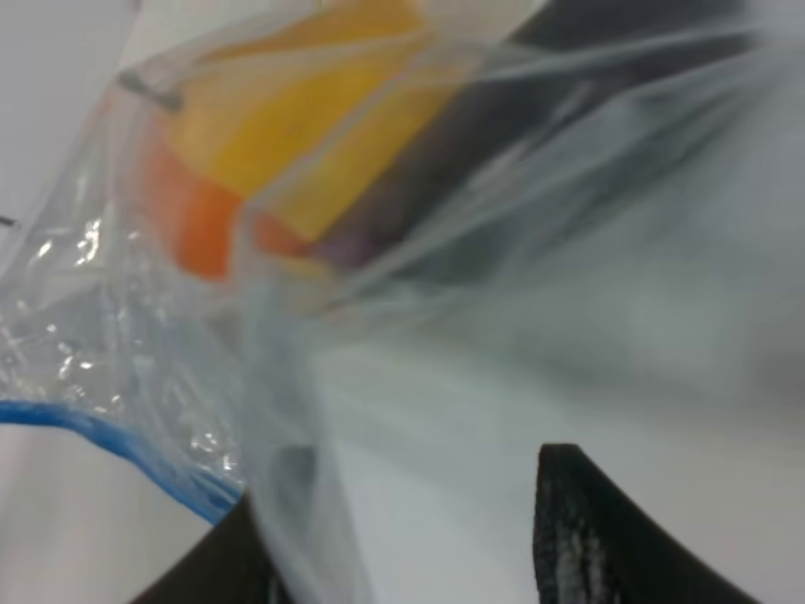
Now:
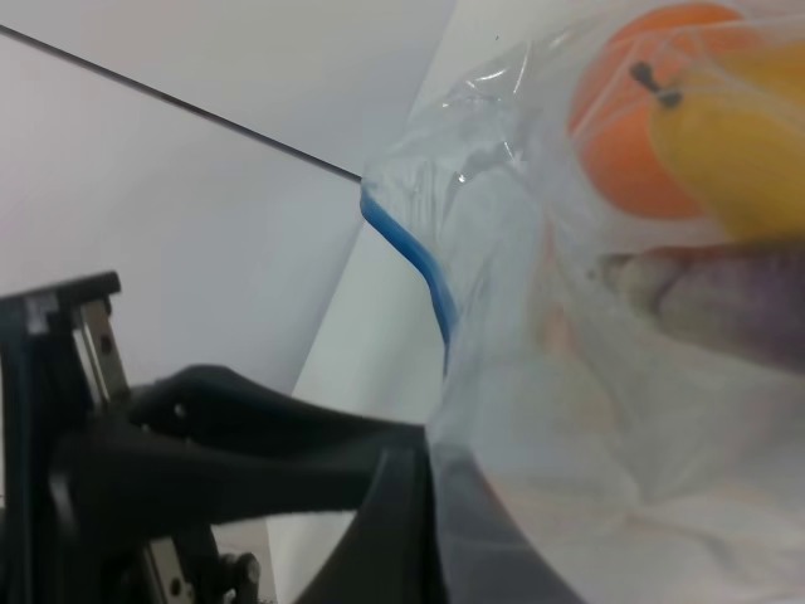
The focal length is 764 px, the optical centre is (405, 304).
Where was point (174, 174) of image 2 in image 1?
out of view
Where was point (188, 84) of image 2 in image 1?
out of view
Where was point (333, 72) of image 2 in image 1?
out of view
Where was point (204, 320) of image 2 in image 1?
out of view
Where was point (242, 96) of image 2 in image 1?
out of view
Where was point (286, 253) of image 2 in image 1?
out of view
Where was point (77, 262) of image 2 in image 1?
out of view
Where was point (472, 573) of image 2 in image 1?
on the gripper
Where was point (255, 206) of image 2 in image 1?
out of view
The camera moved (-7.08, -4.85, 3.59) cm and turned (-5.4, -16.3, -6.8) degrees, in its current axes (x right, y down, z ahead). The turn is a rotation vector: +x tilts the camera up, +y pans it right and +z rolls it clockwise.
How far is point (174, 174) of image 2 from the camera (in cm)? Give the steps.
Same point in image 1: out of view, so can't triangulate
Estimated depth ≈ 70.1 cm
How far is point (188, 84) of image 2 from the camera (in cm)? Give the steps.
Same point in image 1: out of view, so can't triangulate
Estimated depth ≈ 66.9 cm
